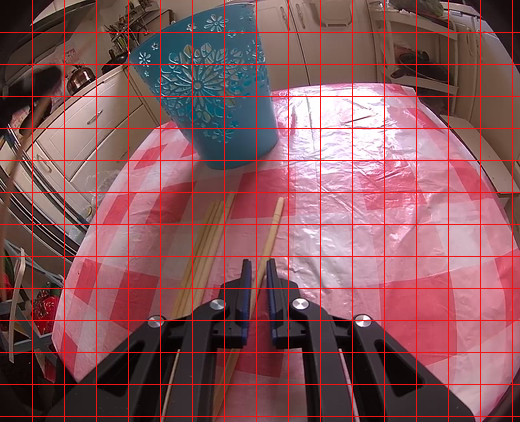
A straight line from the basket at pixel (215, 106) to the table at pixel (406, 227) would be 17.7 cm long.
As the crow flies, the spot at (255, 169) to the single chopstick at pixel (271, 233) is 7.9 cm.
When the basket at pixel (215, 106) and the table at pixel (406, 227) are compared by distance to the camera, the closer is the table.
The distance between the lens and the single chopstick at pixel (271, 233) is 14.7 cm.
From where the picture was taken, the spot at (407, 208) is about 12.2 cm away.
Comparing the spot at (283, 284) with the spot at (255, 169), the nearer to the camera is the spot at (283, 284).
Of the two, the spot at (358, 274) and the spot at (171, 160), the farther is the spot at (171, 160).
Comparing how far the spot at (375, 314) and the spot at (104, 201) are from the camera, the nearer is the spot at (375, 314).
